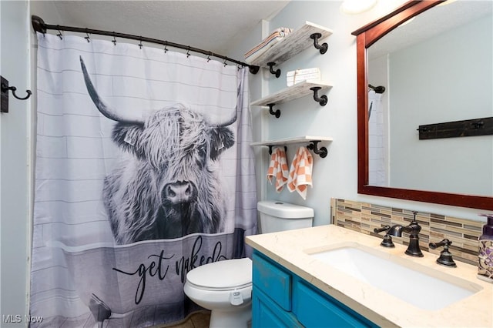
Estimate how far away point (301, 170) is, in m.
1.48
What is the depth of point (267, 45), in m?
1.61
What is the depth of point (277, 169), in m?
1.71
